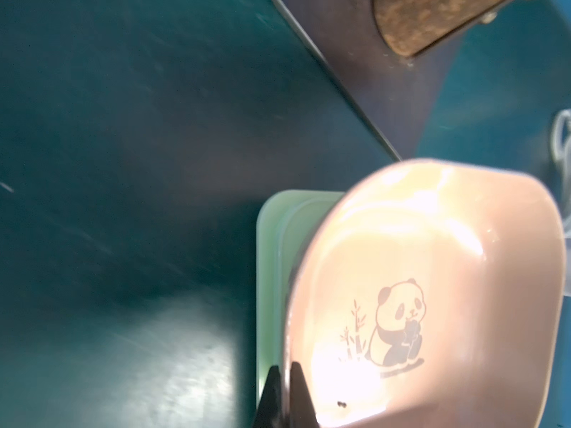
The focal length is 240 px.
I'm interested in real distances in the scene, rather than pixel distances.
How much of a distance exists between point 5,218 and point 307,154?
0.14m

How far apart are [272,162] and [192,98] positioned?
49 millimetres

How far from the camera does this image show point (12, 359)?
0.287 ft

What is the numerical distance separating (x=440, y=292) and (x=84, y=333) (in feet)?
0.64

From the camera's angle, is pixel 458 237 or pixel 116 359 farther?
pixel 458 237

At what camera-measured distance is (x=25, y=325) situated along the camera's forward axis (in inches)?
3.53

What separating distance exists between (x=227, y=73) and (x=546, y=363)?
0.23 m

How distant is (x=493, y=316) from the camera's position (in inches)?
6.09

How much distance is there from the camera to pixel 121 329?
4.12 inches

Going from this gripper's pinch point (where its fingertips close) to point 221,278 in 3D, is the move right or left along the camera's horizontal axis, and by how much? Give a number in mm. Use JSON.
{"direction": "left", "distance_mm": 34}

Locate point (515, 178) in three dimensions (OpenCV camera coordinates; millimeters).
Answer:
(110, -16, 117)

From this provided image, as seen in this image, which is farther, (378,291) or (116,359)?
(378,291)

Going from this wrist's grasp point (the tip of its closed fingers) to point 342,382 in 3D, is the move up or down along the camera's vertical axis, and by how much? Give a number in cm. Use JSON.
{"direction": "down", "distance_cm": 3.5}

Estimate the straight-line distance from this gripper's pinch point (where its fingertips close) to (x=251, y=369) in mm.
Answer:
56

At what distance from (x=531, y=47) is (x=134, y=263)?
0.46m

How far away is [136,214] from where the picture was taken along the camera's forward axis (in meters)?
0.11

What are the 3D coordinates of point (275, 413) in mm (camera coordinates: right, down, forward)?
(-3, 54, 65)

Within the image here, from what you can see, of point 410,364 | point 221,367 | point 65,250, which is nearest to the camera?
point 65,250

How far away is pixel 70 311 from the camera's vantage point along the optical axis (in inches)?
3.78

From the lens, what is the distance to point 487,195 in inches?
5.02

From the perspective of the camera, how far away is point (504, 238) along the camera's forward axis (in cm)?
14.5

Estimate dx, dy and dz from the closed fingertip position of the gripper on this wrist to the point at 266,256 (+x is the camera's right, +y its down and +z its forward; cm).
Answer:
(-1.1, -3.4, 4.1)

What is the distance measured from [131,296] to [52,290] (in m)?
0.03

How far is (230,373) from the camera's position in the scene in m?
0.13

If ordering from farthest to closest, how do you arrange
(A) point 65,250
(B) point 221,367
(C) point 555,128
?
(C) point 555,128 > (B) point 221,367 > (A) point 65,250

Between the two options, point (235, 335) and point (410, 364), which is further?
point (410, 364)

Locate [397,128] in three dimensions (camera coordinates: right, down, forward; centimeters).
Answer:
(8.5, -6.0, 18.7)
